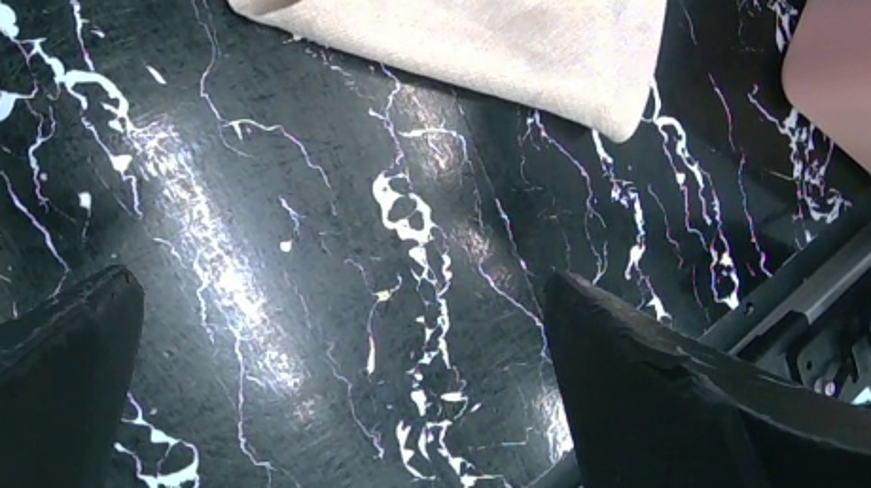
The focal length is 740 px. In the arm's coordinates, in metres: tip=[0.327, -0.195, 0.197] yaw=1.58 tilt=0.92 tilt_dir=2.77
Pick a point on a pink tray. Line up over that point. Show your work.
Pink tray: at (870, 72)
Spot straight below the gripper: (159, 219)
Gap right in the image: about 0.391 m
Gap up in the image: about 0.083 m
Image right, in the arm's axes = (cos(yaw), sin(yaw)) = (cos(1.58), sin(1.58)) = (-0.009, 1.000)
Image up, in the arm's axes = (-sin(yaw), cos(yaw)) = (-1.000, -0.009)
Move = gap right * image right + gap up * image up = 0.391 * (-0.009, 1.000) + 0.083 * (-1.000, -0.009) = (-0.087, 0.390) m
New position = tip + move = (0.327, -0.195) + (-0.087, 0.390) = (0.240, 0.195) m
Length of the move = sqrt((-0.087)^2 + 0.390^2) = 0.400 m
Lined up already (within 0.02 m)? 0.400 >= 0.02, so no
